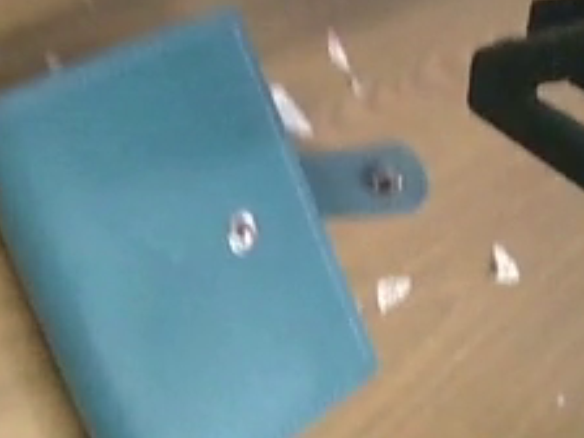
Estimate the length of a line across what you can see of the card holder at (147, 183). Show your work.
Real size ~ 10.2 cm
Opposite edges: (144, 41), (306, 425)
Apparent size = sqrt((306 - 144)**2 + (425 - 41)**2) = 417 px
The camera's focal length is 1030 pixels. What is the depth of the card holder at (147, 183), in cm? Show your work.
Distance = focal length * real size / apparent size = 1030 * 10.2 / 417 = 25.2 cm
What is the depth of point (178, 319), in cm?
23.7
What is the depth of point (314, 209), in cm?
26.6
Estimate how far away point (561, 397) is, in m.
0.395
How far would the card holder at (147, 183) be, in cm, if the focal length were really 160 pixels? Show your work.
Distance = focal length * real size / apparent size = 160 * 10.2 / 417 = 3.9 cm
